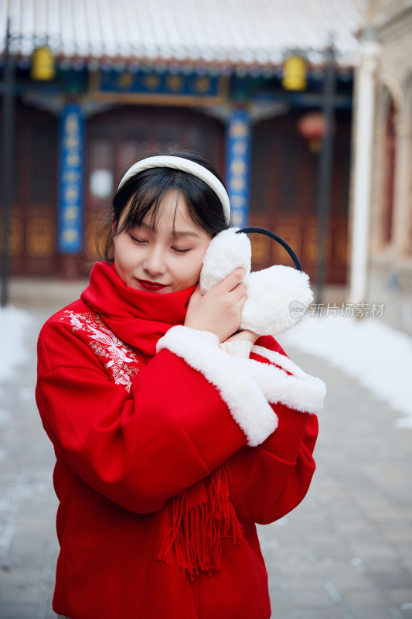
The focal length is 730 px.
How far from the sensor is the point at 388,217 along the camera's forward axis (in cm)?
959

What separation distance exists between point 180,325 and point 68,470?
0.37 metres

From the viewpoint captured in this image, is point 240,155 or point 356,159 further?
point 240,155

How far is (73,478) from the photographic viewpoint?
144cm

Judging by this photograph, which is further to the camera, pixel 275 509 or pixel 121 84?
pixel 121 84

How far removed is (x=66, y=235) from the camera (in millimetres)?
11445

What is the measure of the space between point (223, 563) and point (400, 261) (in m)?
7.65

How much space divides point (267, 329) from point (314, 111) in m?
11.0

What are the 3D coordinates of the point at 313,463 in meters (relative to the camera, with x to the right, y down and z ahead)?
(0.22, 0.31, 1.47)

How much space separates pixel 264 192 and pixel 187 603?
1090 cm

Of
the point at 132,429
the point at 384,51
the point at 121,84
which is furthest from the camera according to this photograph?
the point at 121,84

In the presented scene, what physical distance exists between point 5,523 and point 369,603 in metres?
1.76

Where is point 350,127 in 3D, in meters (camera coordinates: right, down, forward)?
(2.34, -2.95, 11.85)

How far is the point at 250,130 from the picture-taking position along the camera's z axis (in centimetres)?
1170

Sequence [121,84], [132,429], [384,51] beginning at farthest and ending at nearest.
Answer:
[121,84] > [384,51] > [132,429]

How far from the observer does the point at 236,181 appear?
38.0ft

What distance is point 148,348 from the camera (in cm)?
139

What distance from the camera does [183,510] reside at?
1354 millimetres

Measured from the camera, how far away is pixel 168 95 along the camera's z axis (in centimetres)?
1133

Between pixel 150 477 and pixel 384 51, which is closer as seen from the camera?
pixel 150 477

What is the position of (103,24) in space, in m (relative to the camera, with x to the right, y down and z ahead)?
(-1.52, -4.20, 10.80)

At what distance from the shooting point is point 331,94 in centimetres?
931

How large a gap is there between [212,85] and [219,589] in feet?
35.0
